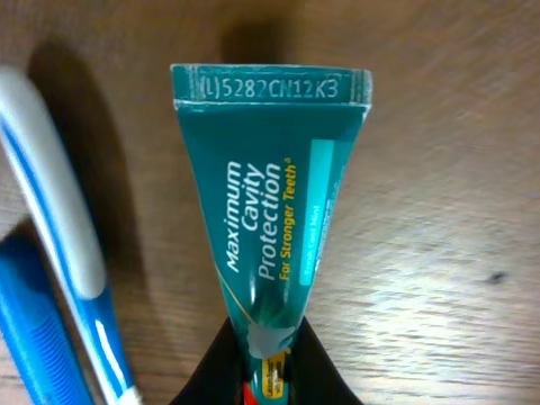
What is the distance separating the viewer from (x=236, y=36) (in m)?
0.071

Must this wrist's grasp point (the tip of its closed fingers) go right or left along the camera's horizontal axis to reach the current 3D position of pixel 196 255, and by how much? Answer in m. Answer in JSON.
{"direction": "left", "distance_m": 0.018}

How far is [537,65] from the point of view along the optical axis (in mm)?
76

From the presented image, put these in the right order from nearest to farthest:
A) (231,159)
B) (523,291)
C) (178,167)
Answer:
(231,159), (178,167), (523,291)

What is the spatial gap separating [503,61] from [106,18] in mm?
80

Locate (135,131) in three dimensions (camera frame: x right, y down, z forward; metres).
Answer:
(-0.029, -0.015, 0.078)

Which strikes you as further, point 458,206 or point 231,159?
point 458,206

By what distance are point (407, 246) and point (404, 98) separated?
0.038 metres

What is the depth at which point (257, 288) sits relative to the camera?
67mm

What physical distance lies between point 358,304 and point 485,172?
0.153 ft

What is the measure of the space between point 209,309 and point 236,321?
0.098 ft

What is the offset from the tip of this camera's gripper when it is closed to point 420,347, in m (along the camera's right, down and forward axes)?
(0.046, 0.009, 0.014)

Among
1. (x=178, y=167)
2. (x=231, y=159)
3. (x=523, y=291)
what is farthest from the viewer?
(x=523, y=291)

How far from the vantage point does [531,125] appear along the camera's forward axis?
82 mm

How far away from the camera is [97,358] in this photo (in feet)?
0.295

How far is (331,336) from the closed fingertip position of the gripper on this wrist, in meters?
0.022

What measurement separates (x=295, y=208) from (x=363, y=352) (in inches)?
2.68

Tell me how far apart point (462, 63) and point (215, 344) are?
7.8 centimetres

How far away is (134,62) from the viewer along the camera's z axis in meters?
0.072

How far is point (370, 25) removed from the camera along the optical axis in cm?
7.2

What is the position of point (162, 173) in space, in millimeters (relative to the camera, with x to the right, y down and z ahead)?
(-24, -6, 82)

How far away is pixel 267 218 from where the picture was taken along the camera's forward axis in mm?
63

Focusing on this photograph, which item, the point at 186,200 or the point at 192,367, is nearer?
the point at 186,200

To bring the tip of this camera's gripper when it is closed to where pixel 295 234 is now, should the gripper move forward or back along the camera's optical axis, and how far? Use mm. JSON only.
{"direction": "back", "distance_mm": 31}

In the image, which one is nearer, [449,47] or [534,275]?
[449,47]

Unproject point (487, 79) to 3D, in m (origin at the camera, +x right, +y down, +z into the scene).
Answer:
(0.046, -0.026, 0.077)

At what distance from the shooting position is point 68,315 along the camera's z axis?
0.097 metres
